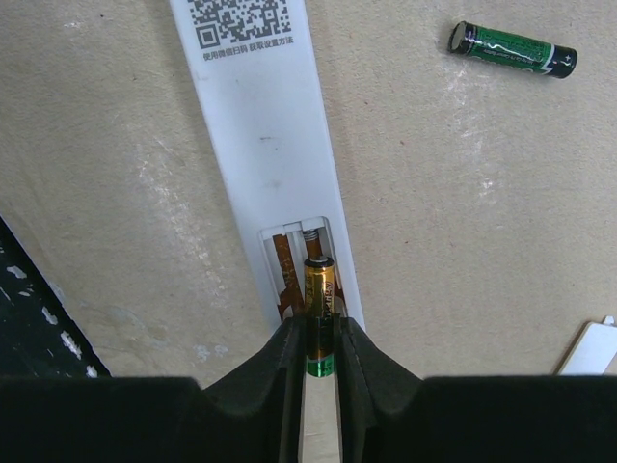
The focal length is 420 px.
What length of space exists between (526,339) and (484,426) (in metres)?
0.191

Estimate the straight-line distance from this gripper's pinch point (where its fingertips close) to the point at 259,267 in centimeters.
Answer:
2.7

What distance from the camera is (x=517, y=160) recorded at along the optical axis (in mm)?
158

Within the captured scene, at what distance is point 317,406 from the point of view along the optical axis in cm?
19.7

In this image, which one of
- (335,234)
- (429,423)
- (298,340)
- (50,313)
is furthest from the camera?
(50,313)

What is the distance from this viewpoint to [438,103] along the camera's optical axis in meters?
0.147

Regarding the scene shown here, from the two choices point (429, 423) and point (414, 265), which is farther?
point (414, 265)

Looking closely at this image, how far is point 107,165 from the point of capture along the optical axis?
5.68 inches

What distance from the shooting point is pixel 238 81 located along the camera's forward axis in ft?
0.387

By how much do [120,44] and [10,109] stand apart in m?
0.041

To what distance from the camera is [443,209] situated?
0.535 feet

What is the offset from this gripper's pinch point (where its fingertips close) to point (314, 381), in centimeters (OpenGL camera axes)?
(-0.1, -4.0, -4.3)

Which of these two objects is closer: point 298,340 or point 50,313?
point 298,340

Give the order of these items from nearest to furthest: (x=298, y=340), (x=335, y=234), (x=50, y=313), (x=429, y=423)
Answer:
1. (x=429, y=423)
2. (x=298, y=340)
3. (x=335, y=234)
4. (x=50, y=313)

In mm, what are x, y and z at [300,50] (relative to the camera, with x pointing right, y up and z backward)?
(-2, 50, -116)

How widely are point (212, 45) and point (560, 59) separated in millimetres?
112

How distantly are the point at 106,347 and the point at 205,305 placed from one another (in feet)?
0.147

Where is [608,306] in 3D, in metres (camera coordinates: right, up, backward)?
(0.143, -0.036, -0.192)

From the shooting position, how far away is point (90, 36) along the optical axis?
0.129 meters

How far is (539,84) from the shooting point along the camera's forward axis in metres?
0.148

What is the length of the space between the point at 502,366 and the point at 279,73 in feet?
0.562

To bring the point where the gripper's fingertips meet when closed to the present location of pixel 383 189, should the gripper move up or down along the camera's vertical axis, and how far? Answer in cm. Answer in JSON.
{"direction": "up", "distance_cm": 4.4}

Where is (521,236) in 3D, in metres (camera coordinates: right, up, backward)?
(0.089, -0.002, -0.172)

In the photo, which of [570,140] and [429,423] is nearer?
[429,423]

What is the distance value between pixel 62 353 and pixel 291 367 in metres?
0.125

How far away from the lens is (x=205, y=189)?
0.495ft

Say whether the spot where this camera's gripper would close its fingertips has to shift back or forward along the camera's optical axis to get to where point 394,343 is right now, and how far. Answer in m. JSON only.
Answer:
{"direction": "forward", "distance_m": 0.039}
